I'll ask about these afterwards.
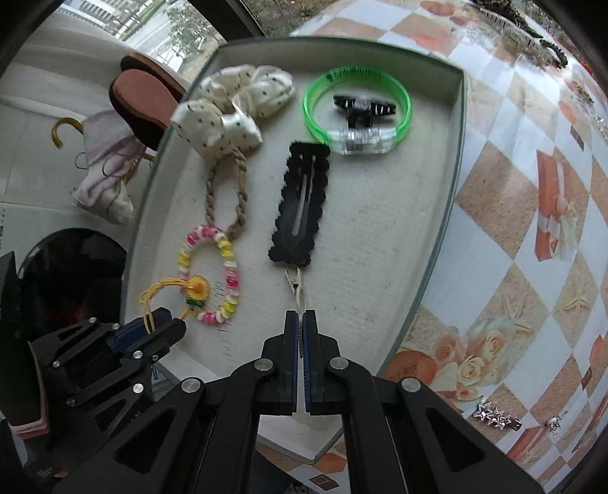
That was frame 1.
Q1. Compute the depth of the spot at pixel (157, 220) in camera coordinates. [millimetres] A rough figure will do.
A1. It's about 183mm away.

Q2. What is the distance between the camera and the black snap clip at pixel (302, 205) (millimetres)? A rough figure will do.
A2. About 145mm.

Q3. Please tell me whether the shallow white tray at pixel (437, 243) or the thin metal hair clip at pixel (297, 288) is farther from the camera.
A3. The thin metal hair clip is further.

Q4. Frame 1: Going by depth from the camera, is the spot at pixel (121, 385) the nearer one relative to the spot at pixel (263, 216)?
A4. Yes

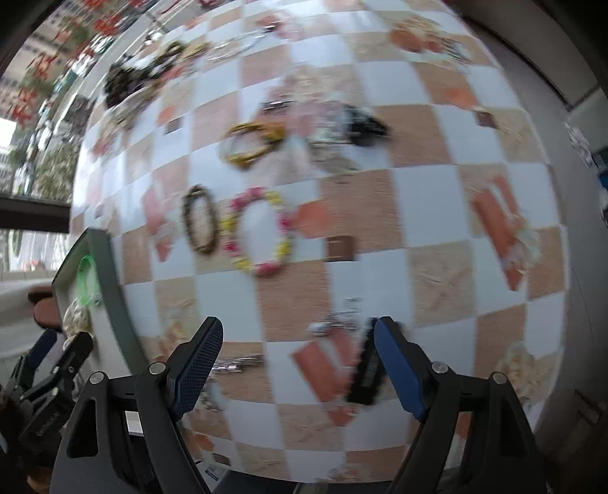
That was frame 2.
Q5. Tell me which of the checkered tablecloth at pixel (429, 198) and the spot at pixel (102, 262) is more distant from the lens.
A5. Looks like the spot at pixel (102, 262).

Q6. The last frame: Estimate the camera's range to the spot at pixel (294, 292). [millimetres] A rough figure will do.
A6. 189mm or so.

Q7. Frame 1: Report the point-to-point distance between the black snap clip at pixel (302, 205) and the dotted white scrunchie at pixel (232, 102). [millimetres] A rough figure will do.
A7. 98mm

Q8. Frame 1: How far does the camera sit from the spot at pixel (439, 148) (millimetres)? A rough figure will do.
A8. Estimated at 124mm.

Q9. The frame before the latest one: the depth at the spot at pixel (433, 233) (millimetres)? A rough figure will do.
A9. Maybe 126mm.

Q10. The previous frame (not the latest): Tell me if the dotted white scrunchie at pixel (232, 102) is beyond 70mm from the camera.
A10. Yes

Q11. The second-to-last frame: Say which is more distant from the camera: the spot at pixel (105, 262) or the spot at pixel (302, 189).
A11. That's the spot at pixel (105, 262).

